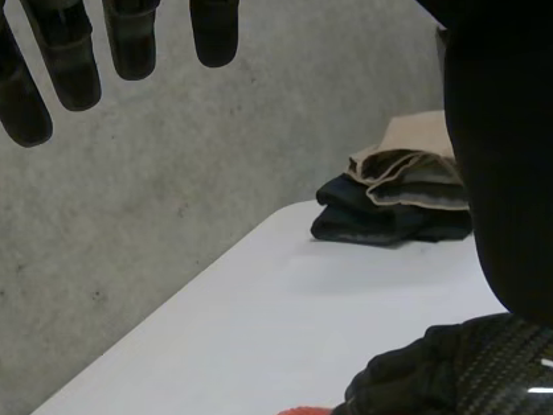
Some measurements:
Input: Find the distance between the spot at (25, 290) and the camera.
Output: The range from the camera to the spot at (25, 290) is 25.4 inches.
Input: Are the camera and the spot at (232, 87) more than 67 inches apart?
Output: nope
Input: Which one is closer to the lens, the spot at (315, 286) or the spot at (252, 134), in this image?
Output: Checking the spot at (315, 286) against the spot at (252, 134), the one with less depth is the spot at (315, 286).
Input: camera to the spot at (326, 127) distance pls
Output: The estimated depth of the spot at (326, 127) from the camera is 47.3 inches.
Input: Estimate the distance from the camera to the spot at (188, 56).
Output: The z-distance from the camera to the spot at (188, 56) is 35.7 inches.
Input: Along the viewing direction, how far away is the spot at (261, 72)?
Output: The picture puts the spot at (261, 72) at a depth of 41.4 inches.
Input: How far off is the spot at (326, 127) from the spot at (315, 286)?
Output: A straight line from the spot at (315, 286) to the spot at (326, 127) would be 24.3 inches long.
Input: How far apart are the spot at (261, 72) and the spot at (252, 134) in real space, point to point?
Output: The spot at (261, 72) and the spot at (252, 134) are 5.3 inches apart.
